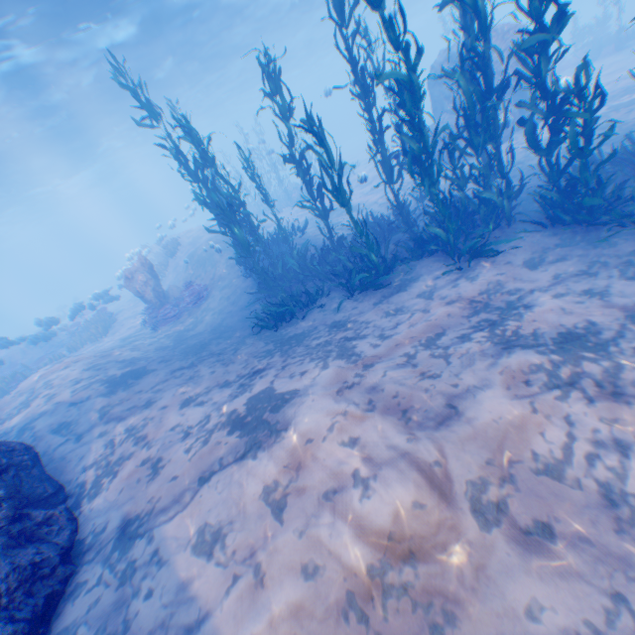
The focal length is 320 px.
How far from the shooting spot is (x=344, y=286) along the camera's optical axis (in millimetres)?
8797

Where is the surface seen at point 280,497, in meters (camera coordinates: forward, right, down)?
(3.66, -0.43, 2.08)

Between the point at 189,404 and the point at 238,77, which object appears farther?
the point at 238,77

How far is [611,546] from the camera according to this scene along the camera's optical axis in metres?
2.86

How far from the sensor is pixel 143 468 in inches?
202

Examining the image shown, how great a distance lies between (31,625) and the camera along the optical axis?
351 cm

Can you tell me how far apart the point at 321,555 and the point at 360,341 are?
374 centimetres

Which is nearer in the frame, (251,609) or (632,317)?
(251,609)

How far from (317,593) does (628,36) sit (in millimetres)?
33604

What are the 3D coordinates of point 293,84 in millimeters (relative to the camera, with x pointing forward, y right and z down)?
(56656, -4338, -41518)

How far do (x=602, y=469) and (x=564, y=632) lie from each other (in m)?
1.48

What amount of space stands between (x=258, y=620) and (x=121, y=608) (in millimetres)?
1653

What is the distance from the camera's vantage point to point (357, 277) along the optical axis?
8266 mm

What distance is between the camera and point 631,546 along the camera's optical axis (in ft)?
9.32

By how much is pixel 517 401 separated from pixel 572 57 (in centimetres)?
3288

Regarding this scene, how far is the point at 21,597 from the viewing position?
3.62 meters

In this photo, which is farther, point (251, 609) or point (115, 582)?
point (115, 582)

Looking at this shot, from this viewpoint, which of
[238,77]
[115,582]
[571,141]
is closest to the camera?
[115,582]

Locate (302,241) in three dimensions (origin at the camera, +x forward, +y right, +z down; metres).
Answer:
(13.32, -0.65, -3.18)

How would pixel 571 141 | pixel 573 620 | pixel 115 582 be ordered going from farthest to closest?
pixel 571 141 → pixel 115 582 → pixel 573 620

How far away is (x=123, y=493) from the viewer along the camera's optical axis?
16.0 ft

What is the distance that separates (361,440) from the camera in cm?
382

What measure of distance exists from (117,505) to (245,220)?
26.9 feet
